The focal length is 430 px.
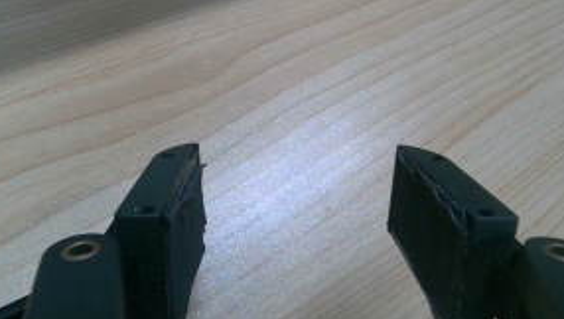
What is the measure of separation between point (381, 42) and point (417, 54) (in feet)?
0.055

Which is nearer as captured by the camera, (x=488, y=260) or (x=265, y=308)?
(x=488, y=260)

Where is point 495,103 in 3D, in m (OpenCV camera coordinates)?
(0.092, -0.024, 0.188)

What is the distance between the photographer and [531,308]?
6.6 centimetres

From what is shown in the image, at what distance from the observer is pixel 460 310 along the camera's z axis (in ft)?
0.265

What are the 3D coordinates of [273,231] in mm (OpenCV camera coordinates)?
(-3, 23, 133)

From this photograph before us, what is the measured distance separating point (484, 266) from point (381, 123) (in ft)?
0.312

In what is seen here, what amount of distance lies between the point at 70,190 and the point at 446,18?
183 mm

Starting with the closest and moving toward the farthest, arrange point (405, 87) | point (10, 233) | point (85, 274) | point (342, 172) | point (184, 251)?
point (85, 274), point (184, 251), point (10, 233), point (342, 172), point (405, 87)

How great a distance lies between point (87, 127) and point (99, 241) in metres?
0.075

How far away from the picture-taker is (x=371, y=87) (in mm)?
176

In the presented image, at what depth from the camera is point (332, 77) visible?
17.3 centimetres

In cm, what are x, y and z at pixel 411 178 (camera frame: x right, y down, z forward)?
(2.9, 0.4, 9.8)

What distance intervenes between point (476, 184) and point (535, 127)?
122mm

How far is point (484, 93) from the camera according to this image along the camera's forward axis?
0.190m

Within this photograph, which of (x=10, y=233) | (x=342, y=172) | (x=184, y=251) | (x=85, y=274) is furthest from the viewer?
(x=342, y=172)

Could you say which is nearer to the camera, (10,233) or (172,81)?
(10,233)

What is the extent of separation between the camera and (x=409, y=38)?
0.197 metres

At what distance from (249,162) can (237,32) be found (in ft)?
0.198

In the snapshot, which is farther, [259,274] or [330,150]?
[330,150]

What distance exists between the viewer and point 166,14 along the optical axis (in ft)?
0.558

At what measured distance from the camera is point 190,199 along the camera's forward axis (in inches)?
3.52

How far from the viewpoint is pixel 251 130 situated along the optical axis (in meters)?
0.151
